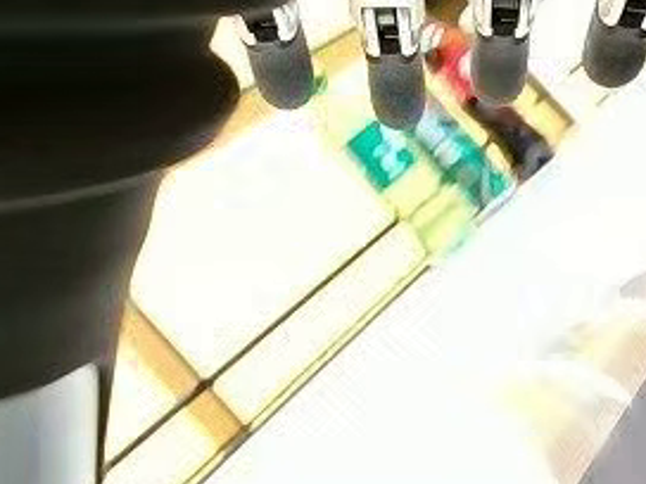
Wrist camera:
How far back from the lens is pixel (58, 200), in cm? About 6.2 centimeters.
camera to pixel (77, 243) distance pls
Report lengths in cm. About 6.6 centimeters.
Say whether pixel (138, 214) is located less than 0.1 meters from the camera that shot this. Yes.
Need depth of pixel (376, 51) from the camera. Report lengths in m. About 0.171 meters.
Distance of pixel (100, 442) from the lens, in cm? About 7.9 centimeters.
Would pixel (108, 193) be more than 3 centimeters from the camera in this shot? Yes.
